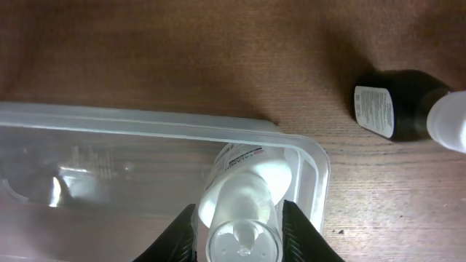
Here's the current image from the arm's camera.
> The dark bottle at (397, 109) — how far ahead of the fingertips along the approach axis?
7.1cm
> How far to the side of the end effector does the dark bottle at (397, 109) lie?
right: 10.6cm
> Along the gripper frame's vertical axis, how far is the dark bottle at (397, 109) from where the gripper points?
up: 2.1cm
